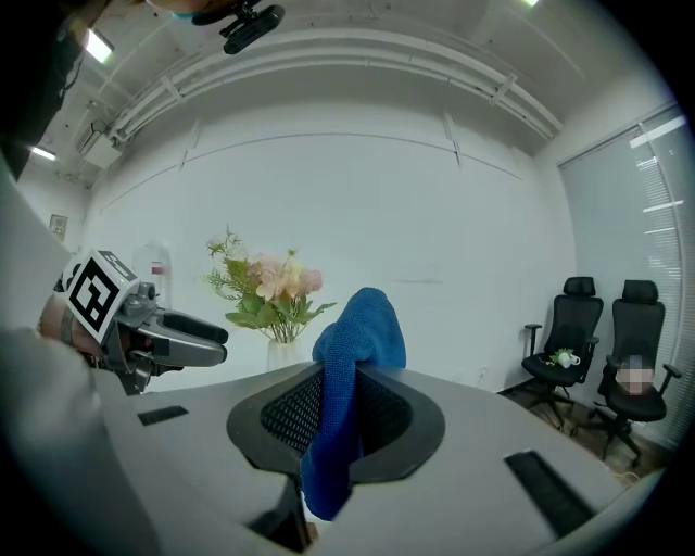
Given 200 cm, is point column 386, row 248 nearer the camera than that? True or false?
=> true
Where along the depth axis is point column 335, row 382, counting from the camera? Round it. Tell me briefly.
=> The depth is 9 cm.
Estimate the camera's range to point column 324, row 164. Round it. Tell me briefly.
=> The depth is 96 cm.
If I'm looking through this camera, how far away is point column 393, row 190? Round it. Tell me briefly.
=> Roughly 97 cm from the viewpoint.
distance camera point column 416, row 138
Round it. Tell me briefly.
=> It's roughly 97 cm from the lens.
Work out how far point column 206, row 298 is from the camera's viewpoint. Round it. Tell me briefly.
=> Approximately 93 cm.
